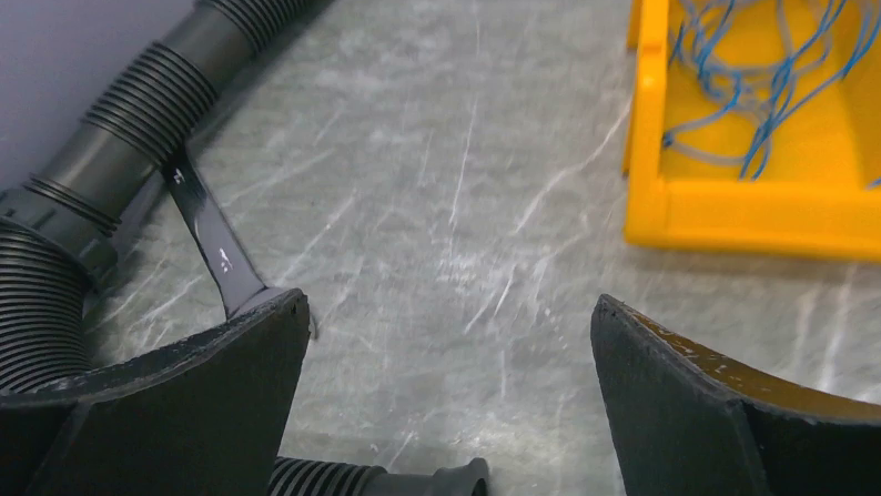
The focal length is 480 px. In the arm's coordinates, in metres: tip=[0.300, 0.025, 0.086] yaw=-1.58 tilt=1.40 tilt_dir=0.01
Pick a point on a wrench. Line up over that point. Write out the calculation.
Wrench: at (211, 238)
Going straight down, the gripper lands at: (481, 367)
Error right in the picture ≈ -0.152 m
Error up in the picture ≈ 0.076 m
Picture right, in the arm's axes = (cos(yaw), sin(yaw)) = (cos(-1.58), sin(-1.58)) = (-0.009, -1.000)
Picture up, in the arm's axes = (-sin(yaw), cos(yaw)) = (1.000, -0.009)
Move = error right × picture right + error up × picture up = -0.152 × (-0.009, -1.000) + 0.076 × (1.000, -0.009) = (0.077, 0.151) m
Target = tip + move = (0.300, 0.025) + (0.077, 0.151) = (0.377, 0.176) m
Distance to move = √(0.077² + 0.151²) = 0.169 m
Already lined up (within 0.02 m)? 0.169 ≥ 0.02, so no
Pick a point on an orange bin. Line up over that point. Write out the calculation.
Orange bin: at (777, 215)
Going straight down, the gripper lands at: (481, 367)
Error right in the picture ≈ 0.121 m
Error up in the picture ≈ 0.042 m
Picture right, in the arm's axes = (cos(yaw), sin(yaw)) = (cos(-1.58), sin(-1.58)) = (-0.009, -1.000)
Picture up, in the arm's axes = (-sin(yaw), cos(yaw)) = (1.000, -0.009)
Move = error right × picture right + error up × picture up = 0.121 × (-0.009, -1.000) + 0.042 × (1.000, -0.009) = (0.041, -0.121) m
Target = tip + move = (0.300, 0.025) + (0.041, -0.121) = (0.341, -0.096) m
Distance to move = √(0.041² + (-0.121)²) = 0.128 m
Already lined up (within 0.02 m)? 0.128 ≥ 0.02, so no
